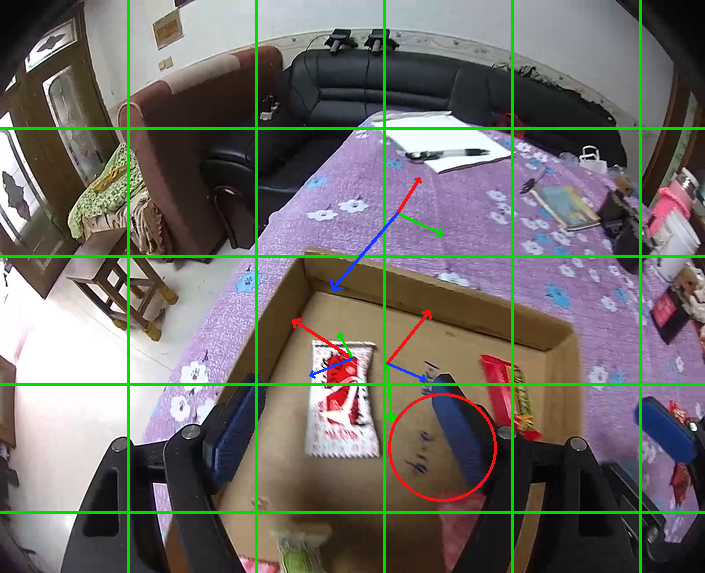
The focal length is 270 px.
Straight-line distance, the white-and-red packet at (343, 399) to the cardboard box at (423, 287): 0.08 m.
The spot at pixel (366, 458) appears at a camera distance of 0.14 m.
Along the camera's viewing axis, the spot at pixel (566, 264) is 0.22 m out.
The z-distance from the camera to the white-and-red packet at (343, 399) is 0.15 m.
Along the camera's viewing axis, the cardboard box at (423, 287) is 0.16 m out.
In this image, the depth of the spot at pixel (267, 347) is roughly 0.16 m.
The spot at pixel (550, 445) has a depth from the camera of 0.06 m.
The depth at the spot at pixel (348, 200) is 0.26 m.
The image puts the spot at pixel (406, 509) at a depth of 0.12 m.
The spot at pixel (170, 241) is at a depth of 1.13 m.
